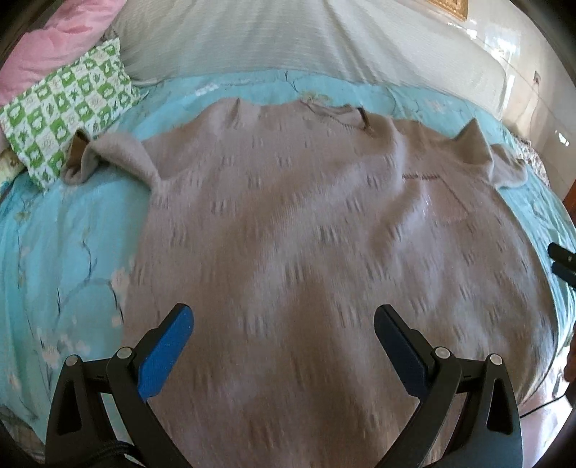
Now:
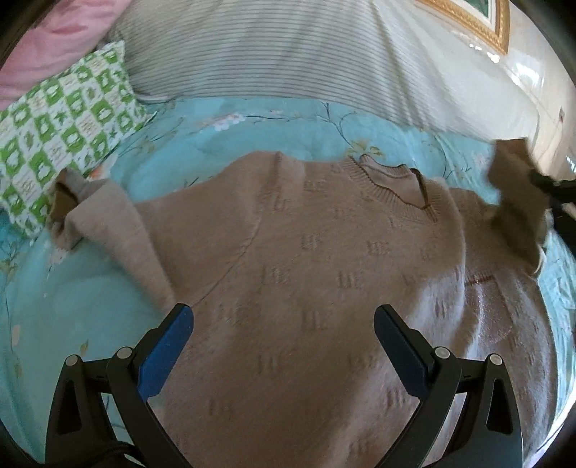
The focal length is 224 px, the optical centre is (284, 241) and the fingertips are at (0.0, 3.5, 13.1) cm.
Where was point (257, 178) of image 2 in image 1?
[222, 113]
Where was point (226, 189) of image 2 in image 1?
[200, 121]
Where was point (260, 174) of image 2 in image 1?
[225, 111]
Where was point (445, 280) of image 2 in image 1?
[375, 162]
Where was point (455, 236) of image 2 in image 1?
[389, 142]
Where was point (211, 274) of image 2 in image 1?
[188, 164]
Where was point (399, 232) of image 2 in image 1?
[334, 139]
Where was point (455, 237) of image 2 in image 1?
[389, 142]
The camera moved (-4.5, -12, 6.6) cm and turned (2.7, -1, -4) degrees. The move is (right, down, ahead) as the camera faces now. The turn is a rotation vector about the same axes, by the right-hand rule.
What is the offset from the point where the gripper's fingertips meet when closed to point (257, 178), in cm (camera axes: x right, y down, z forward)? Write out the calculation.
Same point in image 1: (222, 113)
Lens distortion: too large to triangulate
Depth ≈ 24.0 cm
Right of the camera ≈ -3.0 cm
Down from the camera ≈ -7.0 cm
From the fingertips = (right, down, depth) − fingertips = (-3.0, -7.0, 24.0) − (0.0, 3.5, 13.1) = (-3.0, -10.5, 10.9) cm
Would closing now pinch that exact spot? no
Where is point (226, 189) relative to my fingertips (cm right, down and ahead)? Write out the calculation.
Same point in image 1: (200, 121)
Lens distortion: too large to triangulate
Depth ≈ 23.4 cm
Right of the camera ≈ -6.4 cm
Down from the camera ≈ -5.8 cm
From the fingertips = (right, down, depth) − fingertips = (-6.4, -5.8, 23.4) − (0.0, 3.5, 13.1) = (-6.4, -9.3, 10.3) cm
Would closing now pinch that exact spot? no
